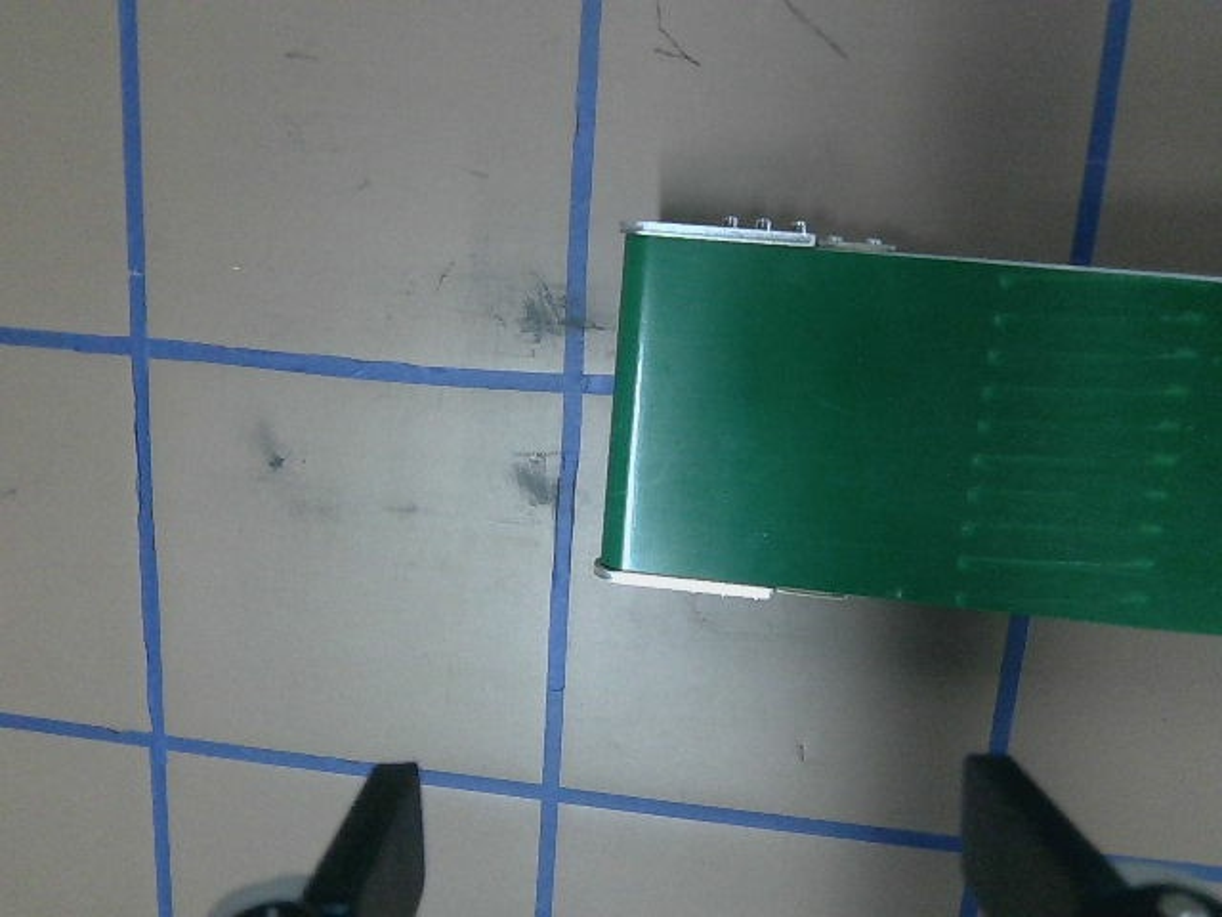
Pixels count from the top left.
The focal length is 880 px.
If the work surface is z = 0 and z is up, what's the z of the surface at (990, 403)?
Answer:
The surface at (990, 403) is 7.2 cm above the work surface.
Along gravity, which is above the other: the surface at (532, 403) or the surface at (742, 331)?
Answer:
The one that's higher is the surface at (742, 331).
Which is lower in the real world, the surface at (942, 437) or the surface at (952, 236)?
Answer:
The one that's lower is the surface at (952, 236).
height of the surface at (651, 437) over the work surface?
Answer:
Measured up from the work surface, the surface at (651, 437) is at 7.2 cm.
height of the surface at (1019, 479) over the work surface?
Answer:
Measured up from the work surface, the surface at (1019, 479) is at 7.3 cm.
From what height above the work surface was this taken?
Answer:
The camera is 45.6 cm above the work surface.
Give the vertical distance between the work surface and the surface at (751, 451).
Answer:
Measured up from the work surface, the surface at (751, 451) is at 7.2 cm.
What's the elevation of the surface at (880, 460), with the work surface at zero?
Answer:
Relative to the work surface, the height of the surface at (880, 460) is 7.2 cm.
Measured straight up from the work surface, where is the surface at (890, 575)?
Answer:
The surface at (890, 575) is 7.5 cm above the work surface.
